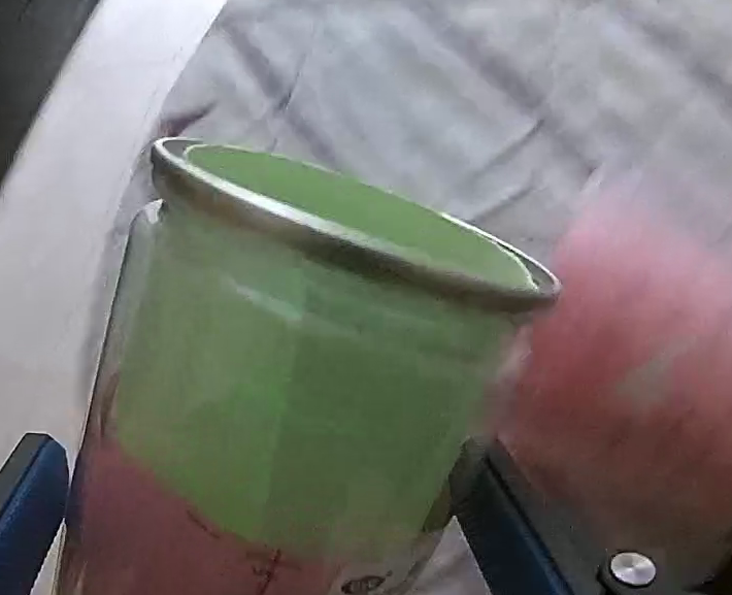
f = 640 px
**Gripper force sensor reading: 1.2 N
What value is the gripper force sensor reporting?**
The gripper force sensor is reporting 1.2 N.

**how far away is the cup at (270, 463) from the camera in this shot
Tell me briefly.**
From where the picture was taken, the cup at (270, 463) is about 76 mm away.

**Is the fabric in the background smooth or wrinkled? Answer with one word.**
Wrinkled

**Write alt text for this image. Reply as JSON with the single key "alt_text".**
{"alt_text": "Close-up of a clear container with a metal rim and a green interior between two dark blue gripper jaws, with a blurred pink shape beside it and grey cloth behind."}

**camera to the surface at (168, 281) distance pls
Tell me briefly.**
The surface at (168, 281) has a depth from the camera of 79 mm.

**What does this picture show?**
A clear, metal-rimmed container with something green inside sits between the dark blue jaws of a gripper, with a blurry pink shape to its right and grey cloth behind.

